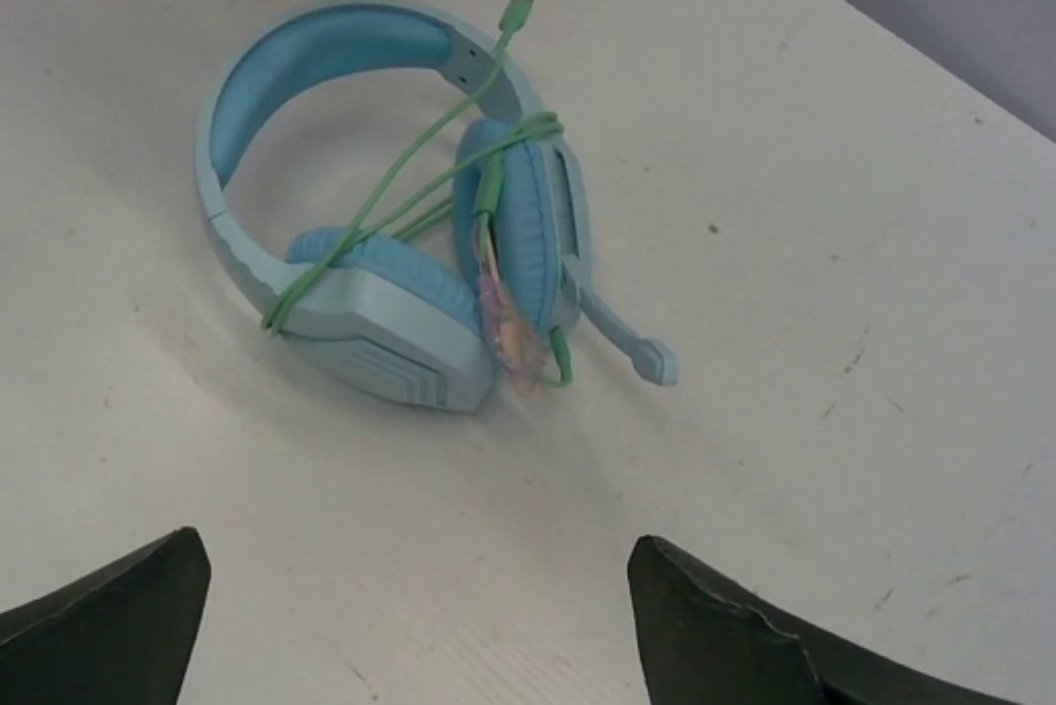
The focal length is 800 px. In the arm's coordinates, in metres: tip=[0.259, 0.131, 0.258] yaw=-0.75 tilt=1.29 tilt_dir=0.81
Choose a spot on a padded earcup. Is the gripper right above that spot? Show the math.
Padded earcup: at (524, 220)
Spot straight below the gripper: (413, 703)
Error right in the picture ≈ 0.045 m
Error up in the picture ≈ 0.206 m
Picture right, in the arm's axes = (cos(yaw), sin(yaw)) = (cos(-0.75), sin(-0.75)) = (0.732, -0.682)
Picture up, in the arm's axes = (-sin(yaw), cos(yaw)) = (0.682, 0.732)
Move = error right × picture right + error up × picture up = 0.045 × (0.732, -0.682) + 0.206 × (0.682, 0.732) = (0.173, 0.120) m
New position = tip + move = (0.259, 0.131) + (0.173, 0.120) = (0.432, 0.251) m
Length of the move = √(0.173² + 0.120²) = 0.211 m
Lined up (within 0.02 m)? 0.211 ≥ 0.02, so no
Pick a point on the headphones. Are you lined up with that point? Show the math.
Headphones: at (413, 332)
Spot straight below the gripper: (413, 703)
Error right in the picture ≈ -0.005 m
Error up in the picture ≈ 0.149 m
Picture right, in the arm's axes = (cos(yaw), sin(yaw)) = (cos(-0.75), sin(-0.75)) = (0.732, -0.682)
Picture up, in the arm's axes = (-sin(yaw), cos(yaw)) = (0.682, 0.732)
Move = error right × picture right + error up × picture up = -0.005 × (0.732, -0.682) + 0.149 × (0.682, 0.732) = (0.098, 0.112) m
New position = tip + move = (0.259, 0.131) + (0.098, 0.112) = (0.357, 0.243) m
Length of the move = √(0.098² + 0.112²) = 0.149 m
Lined up (within 0.02 m)? 0.149 ≥ 0.02, so no
